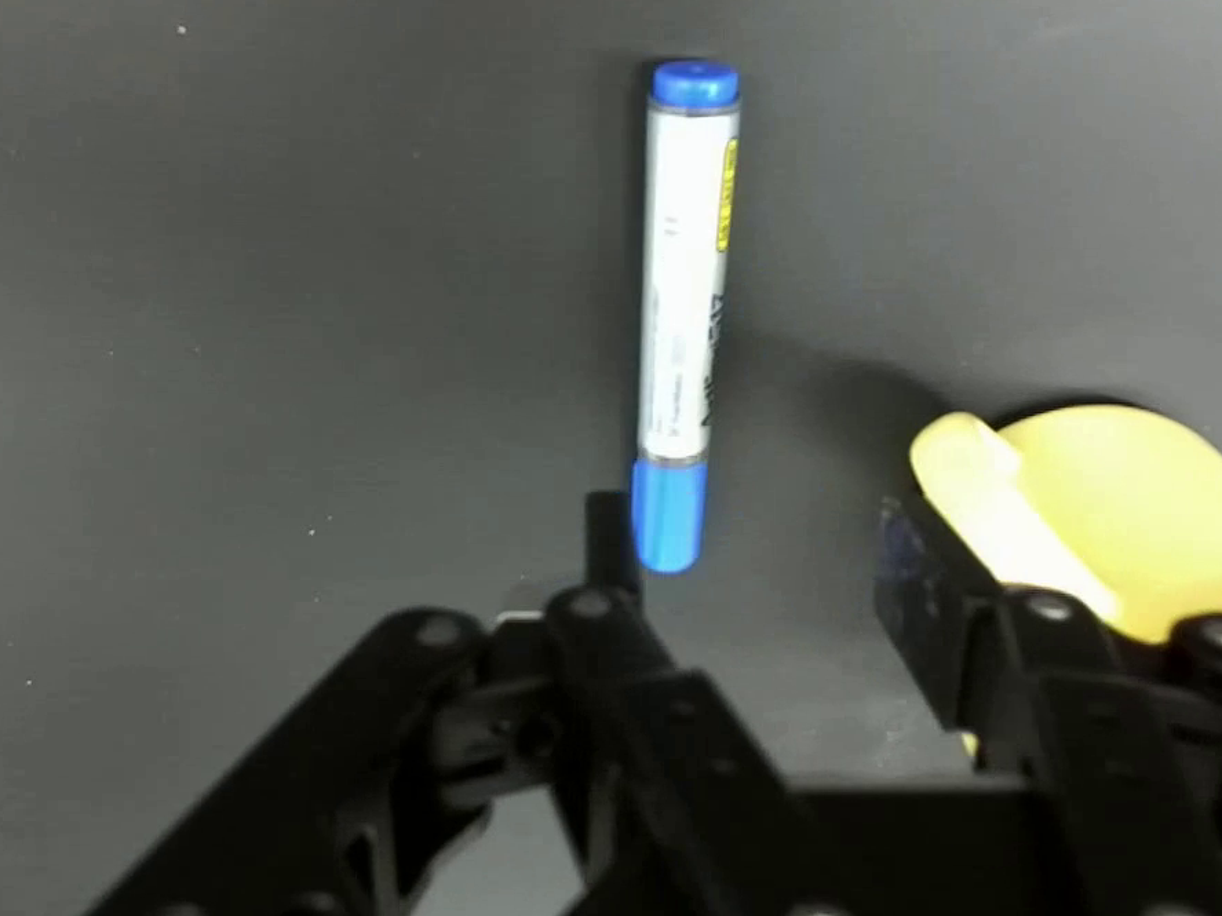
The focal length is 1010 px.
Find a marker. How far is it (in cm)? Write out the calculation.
Position in the image: (679, 287)
Opposite edges: (640, 315), (721, 319)
Span in the image = √((721 − 640)² + (319 − 315)²) = 81 px
Physical span ≈ 2.0 cm
Depth = focal length × physical span / span in the image = 1010 × 2.0 / 81 = 24.9 cm
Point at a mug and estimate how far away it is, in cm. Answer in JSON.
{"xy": [1155, 506], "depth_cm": 21.8}
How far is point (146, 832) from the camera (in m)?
0.360
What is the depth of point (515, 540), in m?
0.289
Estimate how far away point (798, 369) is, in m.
0.260
